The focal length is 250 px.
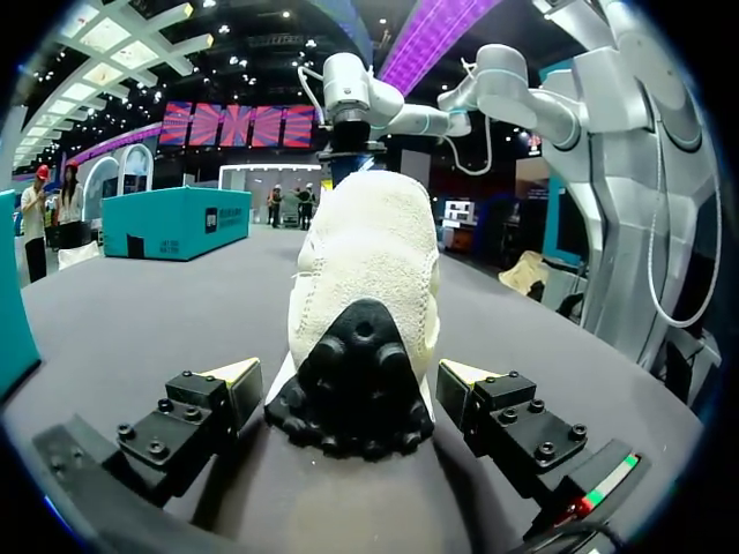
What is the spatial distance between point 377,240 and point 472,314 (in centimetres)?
24.0

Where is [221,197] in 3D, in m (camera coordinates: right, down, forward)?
(-0.332, -0.186, 0.491)

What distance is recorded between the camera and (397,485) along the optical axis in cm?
7.7

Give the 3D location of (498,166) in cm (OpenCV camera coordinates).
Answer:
(297.1, -238.1, 432.4)

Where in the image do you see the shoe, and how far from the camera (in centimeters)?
(367, 382), 7.9 centimeters

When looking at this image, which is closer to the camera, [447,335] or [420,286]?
[420,286]

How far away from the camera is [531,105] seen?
0.328 meters

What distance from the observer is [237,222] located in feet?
2.000

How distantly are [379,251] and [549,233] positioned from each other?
2.587 metres

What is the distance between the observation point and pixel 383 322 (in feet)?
0.263

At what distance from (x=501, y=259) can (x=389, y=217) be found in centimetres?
527.7

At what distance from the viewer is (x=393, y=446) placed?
100 millimetres

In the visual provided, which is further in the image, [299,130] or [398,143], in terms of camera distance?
[398,143]

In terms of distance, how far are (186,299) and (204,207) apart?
0.282 meters

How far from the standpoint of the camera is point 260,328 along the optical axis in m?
0.205

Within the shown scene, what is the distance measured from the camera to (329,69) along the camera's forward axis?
15.96 inches

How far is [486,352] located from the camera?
0.634 ft
